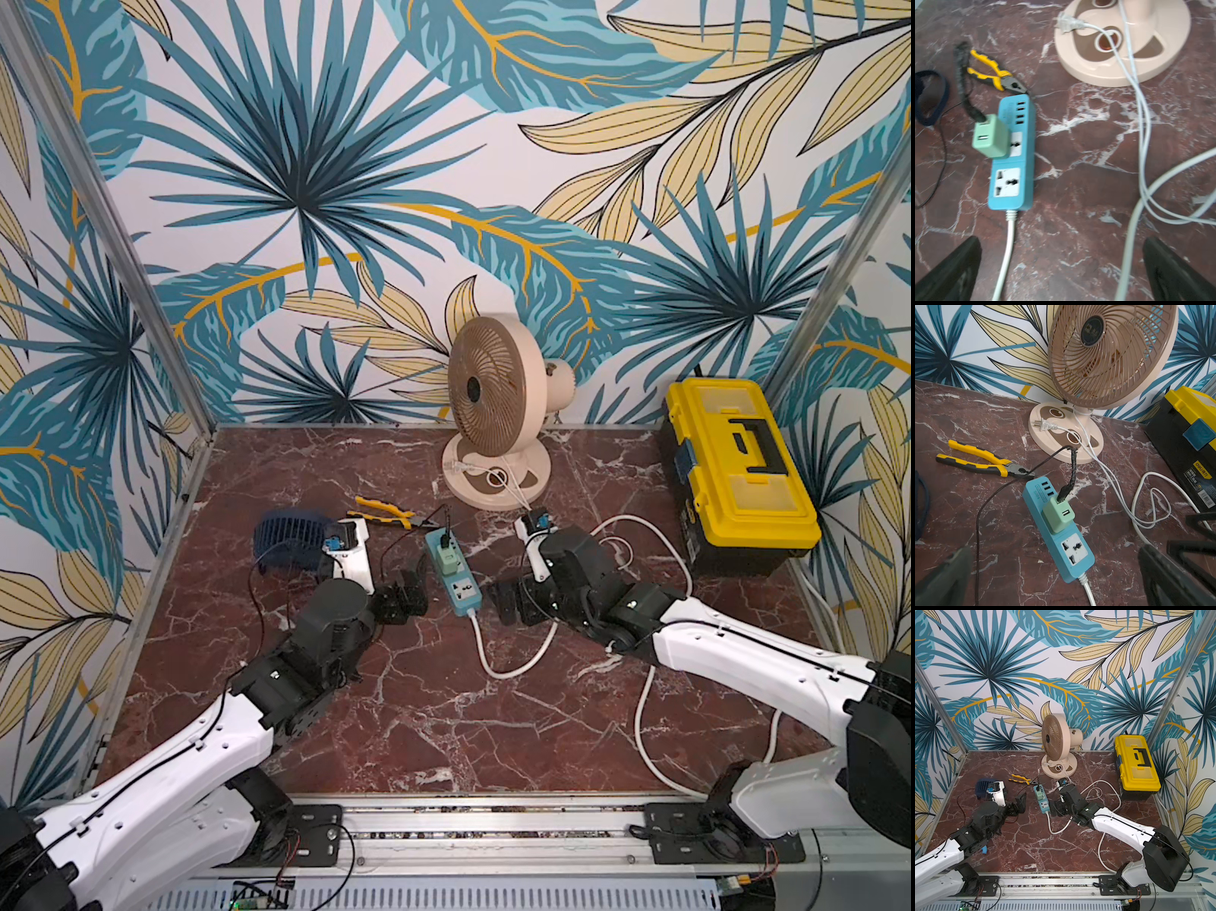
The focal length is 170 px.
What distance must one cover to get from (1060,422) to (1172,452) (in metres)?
0.37

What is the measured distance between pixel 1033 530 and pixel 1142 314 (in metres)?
0.37

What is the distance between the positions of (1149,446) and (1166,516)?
0.26 metres

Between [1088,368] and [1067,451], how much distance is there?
0.575 ft

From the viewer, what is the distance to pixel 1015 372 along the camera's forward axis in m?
0.49

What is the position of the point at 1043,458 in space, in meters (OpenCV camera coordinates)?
(-0.052, 0.006, 0.405)

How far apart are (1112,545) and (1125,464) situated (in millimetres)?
235

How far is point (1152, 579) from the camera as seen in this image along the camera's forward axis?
0.09 meters

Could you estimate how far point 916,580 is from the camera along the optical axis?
0.20 meters

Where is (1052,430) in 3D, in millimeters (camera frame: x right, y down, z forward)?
(-34, -58, 436)

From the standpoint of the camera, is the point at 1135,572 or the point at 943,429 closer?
the point at 1135,572

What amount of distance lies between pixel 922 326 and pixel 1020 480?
1.291ft

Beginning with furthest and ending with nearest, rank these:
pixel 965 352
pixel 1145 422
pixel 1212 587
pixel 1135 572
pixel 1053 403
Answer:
pixel 1145 422, pixel 1053 403, pixel 965 352, pixel 1135 572, pixel 1212 587

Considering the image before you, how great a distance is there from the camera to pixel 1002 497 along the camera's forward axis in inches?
12.14

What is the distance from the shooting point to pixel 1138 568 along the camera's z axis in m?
0.33

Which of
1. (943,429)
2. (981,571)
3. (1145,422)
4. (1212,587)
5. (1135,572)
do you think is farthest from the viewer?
(1145,422)

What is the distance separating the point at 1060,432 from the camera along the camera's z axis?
1.445ft

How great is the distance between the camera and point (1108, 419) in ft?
2.11

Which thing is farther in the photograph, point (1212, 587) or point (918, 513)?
point (918, 513)

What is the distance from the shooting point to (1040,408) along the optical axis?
1.581 ft

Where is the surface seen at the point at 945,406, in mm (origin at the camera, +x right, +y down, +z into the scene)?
(-282, -107, 389)

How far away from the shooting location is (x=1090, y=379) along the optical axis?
32.2 centimetres

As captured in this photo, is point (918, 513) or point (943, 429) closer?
point (918, 513)
